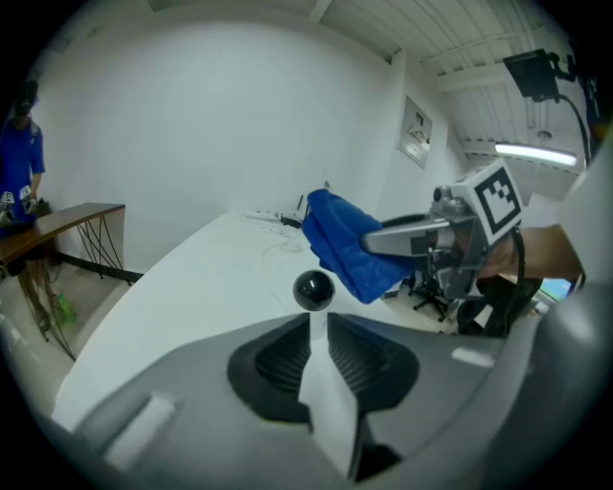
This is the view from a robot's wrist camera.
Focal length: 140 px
For the surface at (267, 210) versus the surface at (361, 254), the deeper object is the surface at (267, 210).
From where the picture was taken, the surface at (344, 303) is about 12.4 inches away.
Looking at the surface at (254, 113) and the surface at (429, 141), the camera sits closer to the surface at (254, 113).
From the lens, the surface at (398, 155) is about 36.9 inches away.
